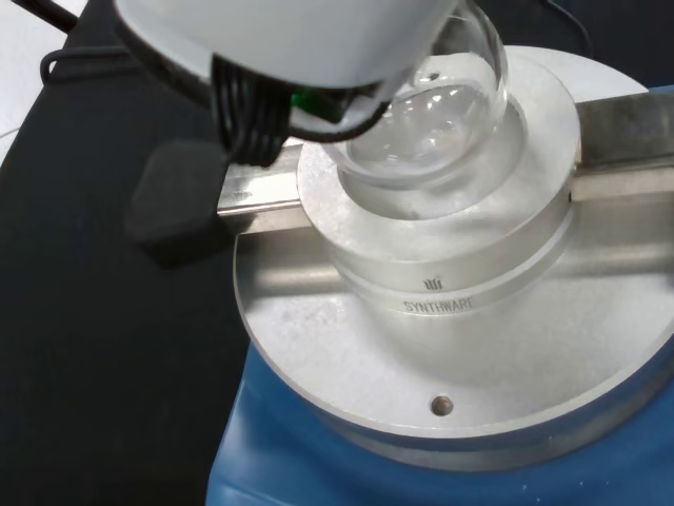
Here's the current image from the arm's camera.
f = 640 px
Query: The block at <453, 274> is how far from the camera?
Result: 6.4 inches
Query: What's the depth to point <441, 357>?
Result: 6.7 inches
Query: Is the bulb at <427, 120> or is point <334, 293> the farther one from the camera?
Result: Point <334, 293>
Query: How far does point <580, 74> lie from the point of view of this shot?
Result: 8.1 inches
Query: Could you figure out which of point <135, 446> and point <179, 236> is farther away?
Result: Point <135, 446>
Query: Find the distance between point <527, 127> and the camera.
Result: 6.6 inches
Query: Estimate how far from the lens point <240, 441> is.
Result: 8.4 inches
